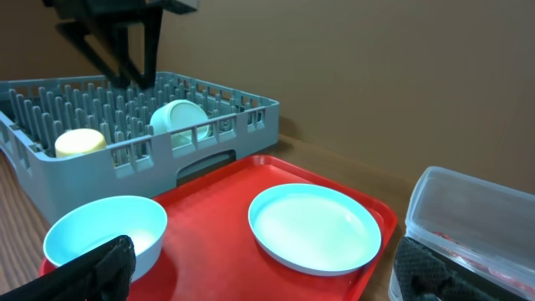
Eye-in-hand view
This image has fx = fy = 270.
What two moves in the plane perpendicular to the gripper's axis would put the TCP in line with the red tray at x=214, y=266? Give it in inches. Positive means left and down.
[2.4, 7.3]

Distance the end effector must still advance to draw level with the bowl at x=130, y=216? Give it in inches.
8.1

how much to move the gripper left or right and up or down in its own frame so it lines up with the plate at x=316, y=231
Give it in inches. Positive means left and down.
[-2.8, 7.7]

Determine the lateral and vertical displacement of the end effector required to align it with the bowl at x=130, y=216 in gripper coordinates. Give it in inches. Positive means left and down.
[6.8, 5.9]

